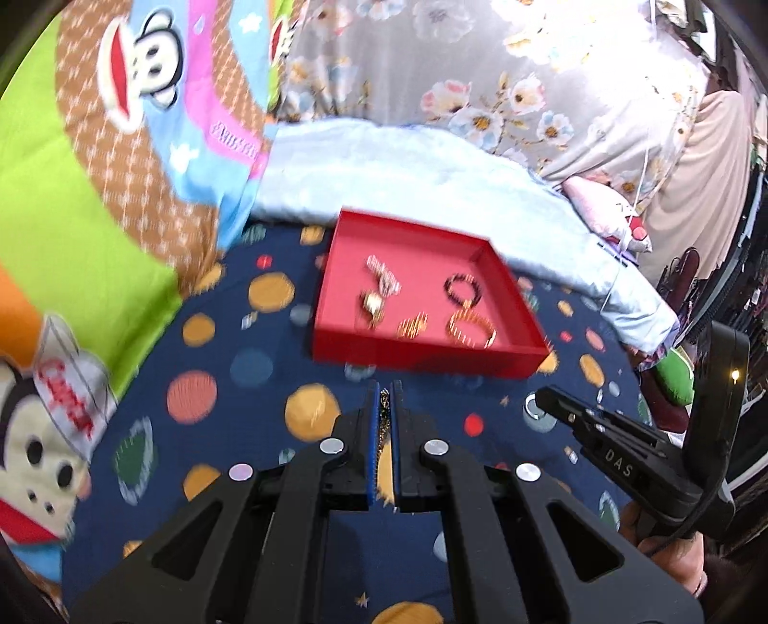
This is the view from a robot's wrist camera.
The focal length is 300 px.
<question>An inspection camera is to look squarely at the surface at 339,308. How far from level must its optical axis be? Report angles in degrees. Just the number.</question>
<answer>89</answer>
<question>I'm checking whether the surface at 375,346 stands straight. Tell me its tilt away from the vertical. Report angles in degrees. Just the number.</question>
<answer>0</answer>
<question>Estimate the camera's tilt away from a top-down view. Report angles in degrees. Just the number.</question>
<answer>49</answer>
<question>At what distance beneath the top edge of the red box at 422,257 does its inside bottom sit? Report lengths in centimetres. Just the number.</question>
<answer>4.7</answer>
